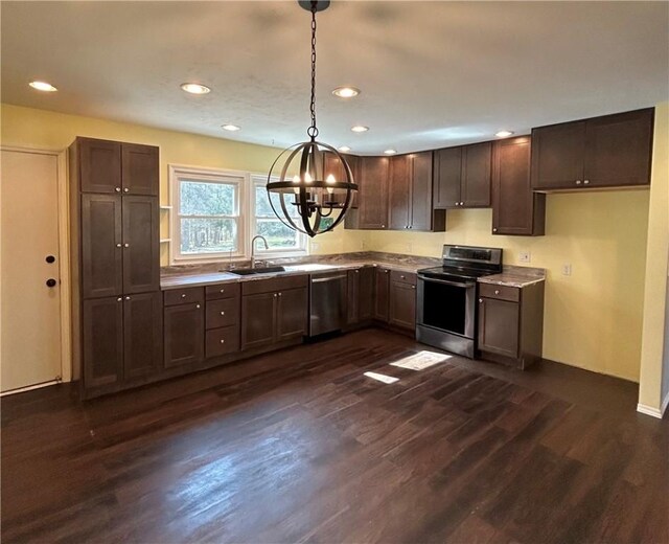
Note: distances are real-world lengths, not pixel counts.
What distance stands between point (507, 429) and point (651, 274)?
170cm

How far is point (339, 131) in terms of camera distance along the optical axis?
418 centimetres

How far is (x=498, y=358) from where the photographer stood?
4.48 metres

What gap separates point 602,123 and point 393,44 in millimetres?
2418

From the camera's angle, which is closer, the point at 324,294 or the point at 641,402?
the point at 641,402

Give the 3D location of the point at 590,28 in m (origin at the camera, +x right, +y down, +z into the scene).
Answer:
(1.24, -1.18, 1.95)

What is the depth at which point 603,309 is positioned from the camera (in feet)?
13.5

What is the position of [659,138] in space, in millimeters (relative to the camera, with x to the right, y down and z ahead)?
(2512, -1032, 3109)

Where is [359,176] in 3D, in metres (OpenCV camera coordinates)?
(0.36, -1.40, 5.88)

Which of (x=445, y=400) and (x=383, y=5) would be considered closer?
(x=383, y=5)

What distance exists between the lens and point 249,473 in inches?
97.5

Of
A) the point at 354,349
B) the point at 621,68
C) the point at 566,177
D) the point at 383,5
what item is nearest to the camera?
the point at 383,5

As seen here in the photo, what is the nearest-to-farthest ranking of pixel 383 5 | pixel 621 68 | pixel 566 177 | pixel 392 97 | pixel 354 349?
pixel 383 5 < pixel 621 68 < pixel 392 97 < pixel 566 177 < pixel 354 349

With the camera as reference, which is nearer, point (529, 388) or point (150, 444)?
point (150, 444)

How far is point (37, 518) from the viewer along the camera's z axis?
6.83 ft

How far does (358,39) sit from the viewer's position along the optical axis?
210cm

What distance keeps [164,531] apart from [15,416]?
6.65 feet

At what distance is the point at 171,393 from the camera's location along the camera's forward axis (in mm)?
3613

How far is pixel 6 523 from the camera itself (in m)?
2.04

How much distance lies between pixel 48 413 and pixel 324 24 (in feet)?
11.4

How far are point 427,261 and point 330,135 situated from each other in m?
2.37

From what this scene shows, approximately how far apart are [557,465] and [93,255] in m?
3.84

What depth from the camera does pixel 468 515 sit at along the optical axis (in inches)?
84.4
